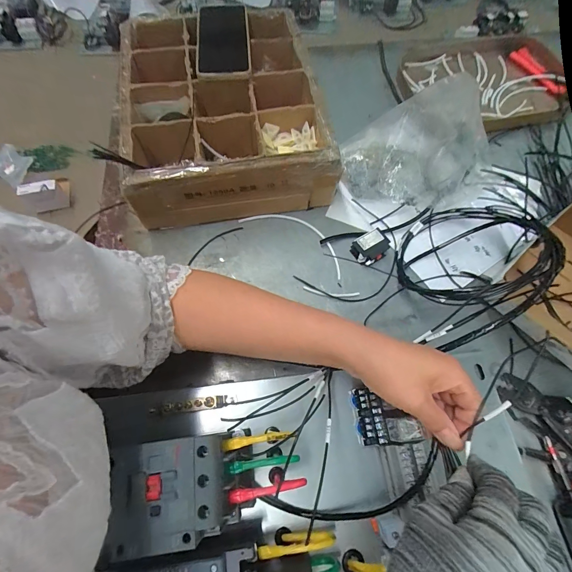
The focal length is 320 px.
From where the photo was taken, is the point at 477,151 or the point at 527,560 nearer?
the point at 527,560

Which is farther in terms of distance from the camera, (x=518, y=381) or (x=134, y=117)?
(x=134, y=117)

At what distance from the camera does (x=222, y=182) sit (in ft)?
1.35

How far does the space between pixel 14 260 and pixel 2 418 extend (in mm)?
86

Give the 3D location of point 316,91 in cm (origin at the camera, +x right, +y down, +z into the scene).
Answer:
(4.5, -28.5, 46.2)

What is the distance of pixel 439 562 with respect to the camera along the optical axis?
0.671 feet

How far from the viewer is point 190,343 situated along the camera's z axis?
1.049ft

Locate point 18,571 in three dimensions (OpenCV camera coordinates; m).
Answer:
(-0.116, 0.124, 0.137)

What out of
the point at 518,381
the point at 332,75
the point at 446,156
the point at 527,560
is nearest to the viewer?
the point at 527,560

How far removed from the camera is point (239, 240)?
0.47 meters

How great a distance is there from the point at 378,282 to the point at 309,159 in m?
0.19

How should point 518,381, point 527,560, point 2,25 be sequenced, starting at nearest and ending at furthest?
point 527,560 → point 518,381 → point 2,25

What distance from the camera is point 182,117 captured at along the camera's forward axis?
1.448 ft

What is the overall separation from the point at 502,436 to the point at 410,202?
12.82 inches

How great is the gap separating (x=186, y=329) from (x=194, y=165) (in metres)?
0.21

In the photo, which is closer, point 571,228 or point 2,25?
point 571,228

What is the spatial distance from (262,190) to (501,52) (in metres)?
0.63

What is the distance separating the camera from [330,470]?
1.171 ft

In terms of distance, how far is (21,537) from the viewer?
14.4 centimetres

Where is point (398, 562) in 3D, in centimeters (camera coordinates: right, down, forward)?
(7.8, 19.2, 21.8)

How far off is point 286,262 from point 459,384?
262mm

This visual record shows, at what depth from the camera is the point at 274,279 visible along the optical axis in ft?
1.46

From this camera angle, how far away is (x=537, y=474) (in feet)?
1.17
